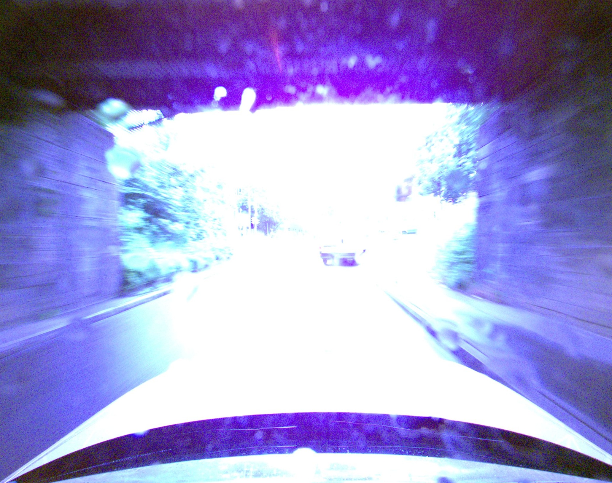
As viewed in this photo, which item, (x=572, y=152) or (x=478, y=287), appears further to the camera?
(x=478, y=287)

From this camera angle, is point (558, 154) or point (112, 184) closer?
point (558, 154)

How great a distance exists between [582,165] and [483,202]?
2529 mm

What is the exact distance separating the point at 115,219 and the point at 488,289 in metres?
8.74

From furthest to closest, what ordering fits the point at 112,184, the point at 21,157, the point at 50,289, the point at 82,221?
the point at 112,184
the point at 82,221
the point at 50,289
the point at 21,157

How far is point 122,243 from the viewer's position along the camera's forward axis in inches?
287

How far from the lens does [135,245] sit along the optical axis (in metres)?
8.97

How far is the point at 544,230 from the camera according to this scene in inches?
186

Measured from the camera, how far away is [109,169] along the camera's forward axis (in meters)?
6.97

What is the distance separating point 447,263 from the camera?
824 cm

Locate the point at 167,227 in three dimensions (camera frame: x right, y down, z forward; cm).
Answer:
(-517, -54, 1091)

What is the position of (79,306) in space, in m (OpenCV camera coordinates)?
(-4.59, 1.31, 5.97)

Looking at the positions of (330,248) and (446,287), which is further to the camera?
(330,248)

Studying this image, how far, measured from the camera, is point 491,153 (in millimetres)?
6272

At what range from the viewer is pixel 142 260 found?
27.0 ft

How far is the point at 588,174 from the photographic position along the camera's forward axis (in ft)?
12.9

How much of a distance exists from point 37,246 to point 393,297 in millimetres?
7117

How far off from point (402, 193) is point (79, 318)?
8162 mm

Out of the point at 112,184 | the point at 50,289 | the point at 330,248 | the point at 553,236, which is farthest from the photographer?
the point at 330,248

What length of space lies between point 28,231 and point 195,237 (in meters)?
9.08

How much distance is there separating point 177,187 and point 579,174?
14614 millimetres

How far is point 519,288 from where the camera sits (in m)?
5.27

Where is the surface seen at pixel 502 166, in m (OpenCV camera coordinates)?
(4.07, -1.54, 5.81)
